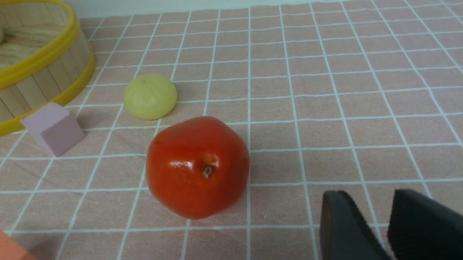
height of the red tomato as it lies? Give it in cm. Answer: 7.4 centimeters
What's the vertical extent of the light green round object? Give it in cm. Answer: 3.9 centimeters
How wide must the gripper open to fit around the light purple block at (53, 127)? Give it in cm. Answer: 4.1 centimeters
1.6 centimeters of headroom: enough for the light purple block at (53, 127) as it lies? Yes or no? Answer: no
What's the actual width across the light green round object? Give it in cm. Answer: 5.5 centimeters
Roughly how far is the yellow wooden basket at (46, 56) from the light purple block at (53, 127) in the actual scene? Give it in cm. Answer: 9.4 centimeters
